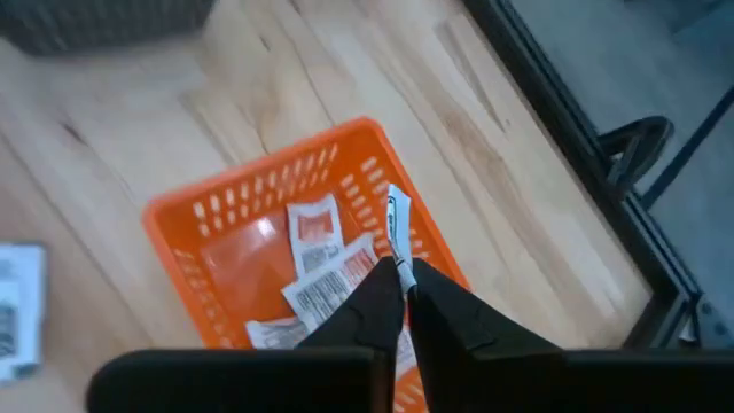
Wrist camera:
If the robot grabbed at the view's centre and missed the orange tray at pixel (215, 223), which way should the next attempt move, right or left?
Left

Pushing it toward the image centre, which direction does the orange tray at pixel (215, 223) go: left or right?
Right

